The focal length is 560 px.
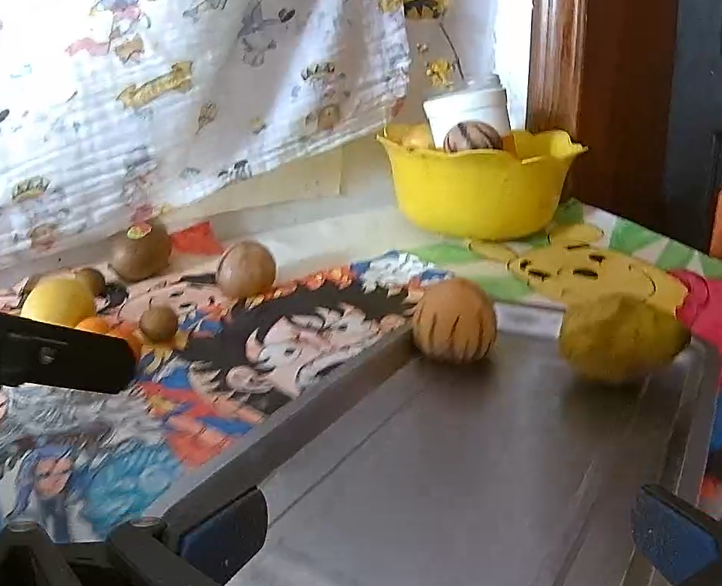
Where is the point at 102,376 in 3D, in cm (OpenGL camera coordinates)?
(-8.3, -2.4, -16.5)

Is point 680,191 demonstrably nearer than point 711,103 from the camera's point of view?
No

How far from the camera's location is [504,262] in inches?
19.81

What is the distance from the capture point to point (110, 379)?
168 mm

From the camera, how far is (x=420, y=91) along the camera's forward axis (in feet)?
2.020

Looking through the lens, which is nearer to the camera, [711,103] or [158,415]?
[158,415]

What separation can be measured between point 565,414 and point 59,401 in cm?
30.2

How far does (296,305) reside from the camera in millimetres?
428

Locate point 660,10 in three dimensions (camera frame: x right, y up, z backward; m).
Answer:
(0.384, 0.400, -0.618)

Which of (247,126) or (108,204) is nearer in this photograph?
(108,204)

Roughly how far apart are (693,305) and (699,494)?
25.1 centimetres

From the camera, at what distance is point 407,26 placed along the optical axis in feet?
1.909

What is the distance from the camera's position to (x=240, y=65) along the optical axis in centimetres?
51.6

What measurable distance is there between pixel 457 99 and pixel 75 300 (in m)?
0.368

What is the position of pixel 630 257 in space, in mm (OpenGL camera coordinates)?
(259, 39, -503)

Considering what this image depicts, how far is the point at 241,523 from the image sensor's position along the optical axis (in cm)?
10.5

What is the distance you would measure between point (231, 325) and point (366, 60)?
1.080 feet

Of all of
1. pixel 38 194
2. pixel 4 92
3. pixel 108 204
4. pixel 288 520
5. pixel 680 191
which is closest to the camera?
pixel 288 520

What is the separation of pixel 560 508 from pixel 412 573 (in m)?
0.071

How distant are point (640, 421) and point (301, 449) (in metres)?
0.175

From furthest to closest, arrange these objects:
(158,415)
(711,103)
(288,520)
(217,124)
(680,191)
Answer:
(680,191) → (711,103) → (217,124) → (158,415) → (288,520)

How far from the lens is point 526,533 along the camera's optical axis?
0.206 m

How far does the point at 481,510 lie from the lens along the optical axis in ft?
0.731
